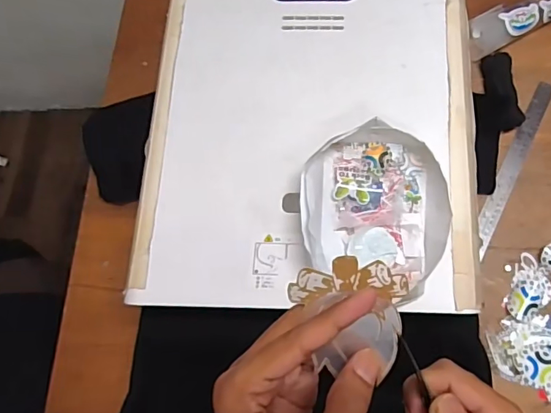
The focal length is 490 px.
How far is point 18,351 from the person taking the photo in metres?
1.599

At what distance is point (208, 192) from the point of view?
59.9 centimetres

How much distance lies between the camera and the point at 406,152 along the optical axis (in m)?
0.559

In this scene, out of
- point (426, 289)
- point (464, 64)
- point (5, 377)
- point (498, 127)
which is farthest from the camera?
point (5, 377)

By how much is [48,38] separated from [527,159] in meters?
1.747

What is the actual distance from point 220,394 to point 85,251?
0.561 meters

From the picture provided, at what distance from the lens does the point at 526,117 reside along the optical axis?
2.371 ft

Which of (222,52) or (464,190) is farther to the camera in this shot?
(222,52)

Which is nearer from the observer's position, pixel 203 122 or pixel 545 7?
pixel 203 122

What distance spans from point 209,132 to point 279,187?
0.114m

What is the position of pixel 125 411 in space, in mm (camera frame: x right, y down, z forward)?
(-191, 267, 692)

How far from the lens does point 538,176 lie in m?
0.689

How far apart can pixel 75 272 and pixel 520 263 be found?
25.48 inches

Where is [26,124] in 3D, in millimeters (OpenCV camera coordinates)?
(-862, -294, 1833)

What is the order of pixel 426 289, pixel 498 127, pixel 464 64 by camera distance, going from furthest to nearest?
pixel 498 127 > pixel 464 64 > pixel 426 289

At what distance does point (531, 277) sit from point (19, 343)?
149.3 cm

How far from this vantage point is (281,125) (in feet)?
1.979

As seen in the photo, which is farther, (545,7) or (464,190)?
(545,7)

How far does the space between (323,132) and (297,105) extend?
0.050 metres

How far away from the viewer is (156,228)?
23.62 inches

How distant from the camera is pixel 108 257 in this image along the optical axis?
2.560 ft

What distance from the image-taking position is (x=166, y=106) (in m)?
0.643

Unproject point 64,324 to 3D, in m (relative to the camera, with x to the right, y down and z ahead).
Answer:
(-0.292, 0.164, 0.748)
